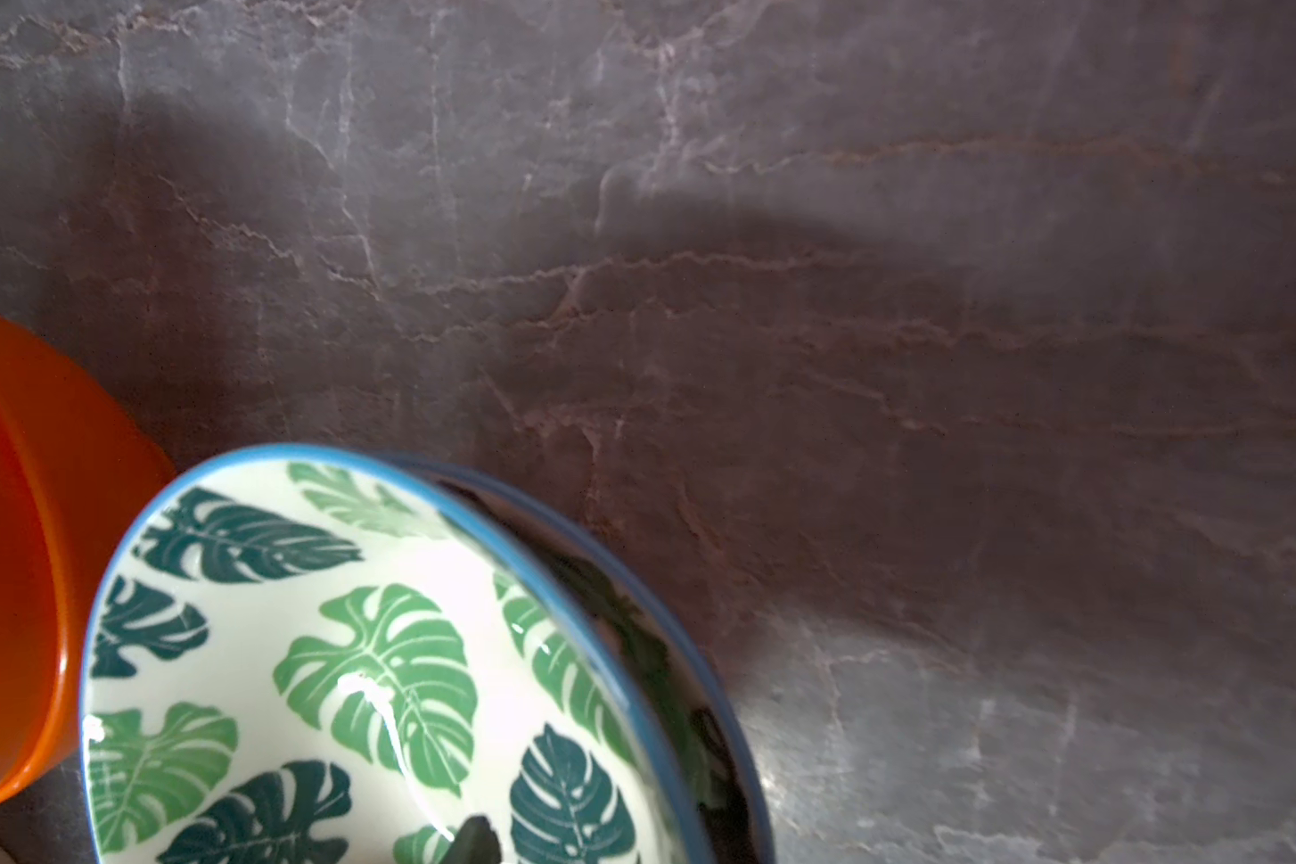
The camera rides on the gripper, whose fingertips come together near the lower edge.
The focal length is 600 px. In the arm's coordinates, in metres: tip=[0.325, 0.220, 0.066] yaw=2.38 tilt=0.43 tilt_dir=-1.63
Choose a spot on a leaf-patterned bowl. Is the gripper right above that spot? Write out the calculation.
Leaf-patterned bowl: pixel (351, 673)
Going straight down, the gripper lands at: (653, 701)
Error right in the picture ≈ -0.065 m
Error up in the picture ≈ 0.009 m
Picture right, in the arm's axes = (cos(yaw), sin(yaw)) = (cos(2.38), sin(2.38)) = (-0.724, 0.690)
Picture up, in the arm's axes = (-sin(yaw), cos(yaw)) = (-0.690, -0.724)
Move = error right × picture right + error up × picture up = -0.065 × (-0.724, 0.690) + 0.009 × (-0.690, -0.724) = (0.041, -0.051) m
Target = tip + move = (0.325, 0.220) + (0.041, -0.051) = (0.366, 0.169) m
Length of the move = √(0.041² + (-0.051)²) = 0.065 m
Lined up (within 0.02 m)? 0.065 ≥ 0.02, so no
